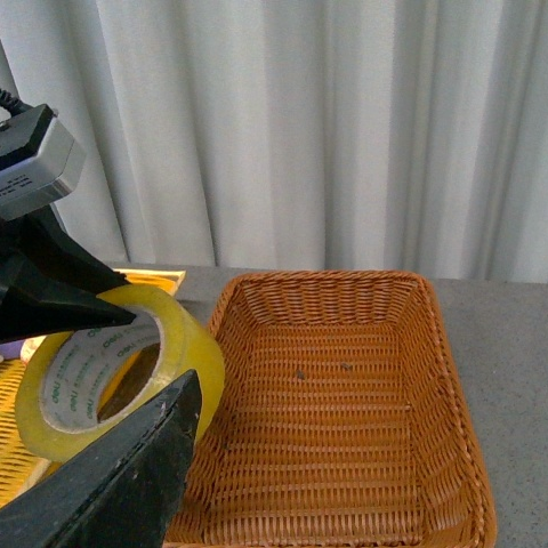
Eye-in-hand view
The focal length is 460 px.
**Question:** Is the brown basket seen at <338, 442> positioned on the right or on the left of the tape seen at <77, 368>, as seen in the image?
A: left
B: right
**Answer:** B

**Question:** If the gripper moves 150 mm forward, will its fingertips overshoot the brown basket seen at <338, 442>?
A: Yes
B: No
**Answer:** B

**Question:** Should the gripper move down or up in the image to line up with the brown basket seen at <338, 442>?
A: down
B: up
**Answer:** A

